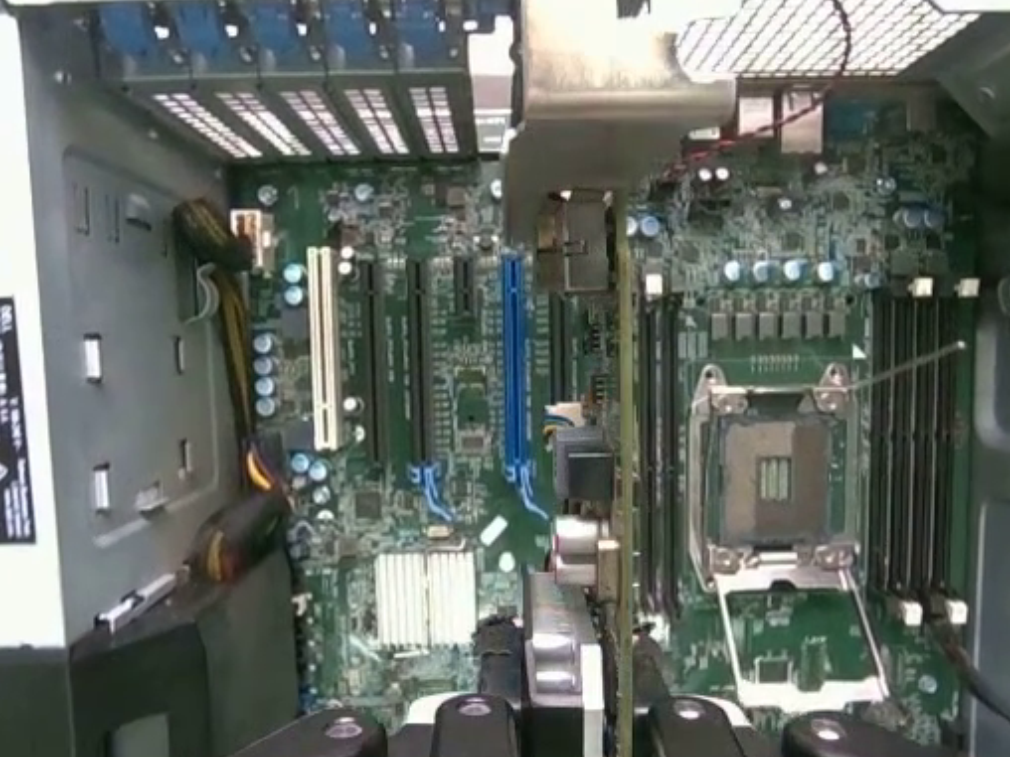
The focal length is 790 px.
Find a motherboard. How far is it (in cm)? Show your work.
Position in the image: (426, 376)
Edges: (259, 420), (969, 420)
Size in the image = 969 − 259 = 710 px
True size ≈ 32.0 cm
Distance from the camera = focal length × true size ÷ size in the image = 790 × 32.0 ÷ 710 = 35.6 cm
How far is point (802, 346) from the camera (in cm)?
34.8
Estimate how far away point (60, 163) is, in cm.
21.1
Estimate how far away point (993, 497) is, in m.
0.34
